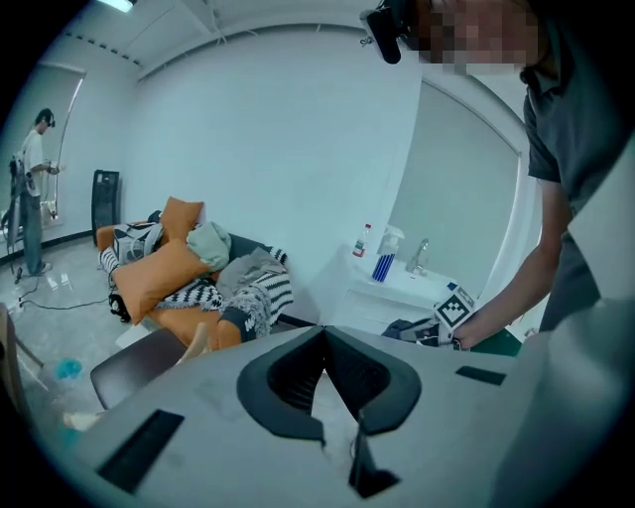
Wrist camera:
From the lens, pixel <432, 212> is about 105.6 cm away.
Measured from the camera, the farther of the orange sofa seen at <190, 321> and pixel <287, 135> is pixel <287, 135>.
Pixel <265, 288> is at a depth of 70.0 cm.
As the crow flies, the orange sofa seen at <190, 321> to pixel <287, 135> is 123.6 cm.
Pixel <359, 139> sits 82.3 cm from the camera.
Seen from the camera, pixel <261, 217> lies at a depth of 101.0 cm.
Pixel <303, 266> lies at roughly 108.0 cm from the camera.
Looking through the camera, pixel <328, 125> is about 81.3 cm away.
